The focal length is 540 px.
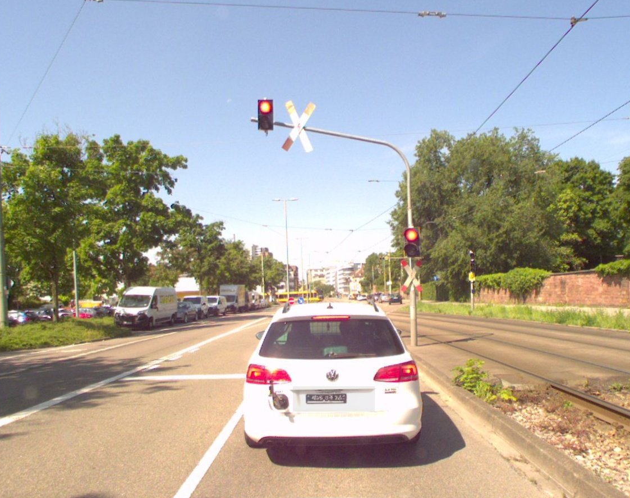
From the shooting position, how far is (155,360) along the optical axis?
1339 centimetres

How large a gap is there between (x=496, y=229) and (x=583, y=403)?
46424 mm

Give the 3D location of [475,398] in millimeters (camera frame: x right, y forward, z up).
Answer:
(2056, 6836, -1898)

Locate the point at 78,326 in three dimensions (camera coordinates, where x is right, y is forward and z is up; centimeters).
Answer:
(-1120, 2553, -366)

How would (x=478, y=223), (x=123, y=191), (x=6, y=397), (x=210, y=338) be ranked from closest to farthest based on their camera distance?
(x=6, y=397)
(x=210, y=338)
(x=123, y=191)
(x=478, y=223)

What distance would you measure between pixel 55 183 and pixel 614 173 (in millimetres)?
76296

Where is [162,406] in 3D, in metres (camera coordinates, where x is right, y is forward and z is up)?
(-2.14, 7.50, -2.20)

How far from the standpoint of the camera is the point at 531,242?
1985 inches

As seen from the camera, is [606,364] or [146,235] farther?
[146,235]

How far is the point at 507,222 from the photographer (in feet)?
164

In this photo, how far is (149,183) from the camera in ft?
119

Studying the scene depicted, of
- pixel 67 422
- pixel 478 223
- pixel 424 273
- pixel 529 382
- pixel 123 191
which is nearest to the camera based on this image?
pixel 67 422

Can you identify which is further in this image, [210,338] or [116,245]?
[116,245]

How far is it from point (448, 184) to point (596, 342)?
43395mm

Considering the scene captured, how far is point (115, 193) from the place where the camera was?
3330 centimetres

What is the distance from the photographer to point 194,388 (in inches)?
351

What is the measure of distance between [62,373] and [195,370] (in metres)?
3.02

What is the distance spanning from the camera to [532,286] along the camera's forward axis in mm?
37808

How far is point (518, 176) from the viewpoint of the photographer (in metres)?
55.0

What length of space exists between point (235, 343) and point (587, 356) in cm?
1100

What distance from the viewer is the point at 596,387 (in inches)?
310

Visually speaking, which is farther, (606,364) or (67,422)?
(606,364)

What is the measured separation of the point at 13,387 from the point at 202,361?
409 cm
